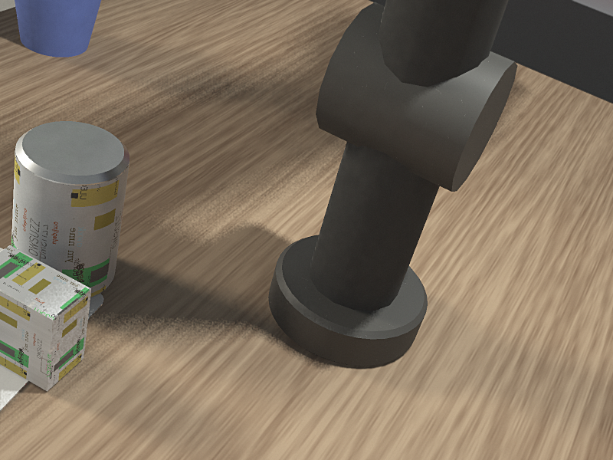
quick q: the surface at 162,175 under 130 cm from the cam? yep
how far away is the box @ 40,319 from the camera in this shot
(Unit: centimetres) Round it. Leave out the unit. 52
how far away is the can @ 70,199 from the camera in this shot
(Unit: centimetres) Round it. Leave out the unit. 56
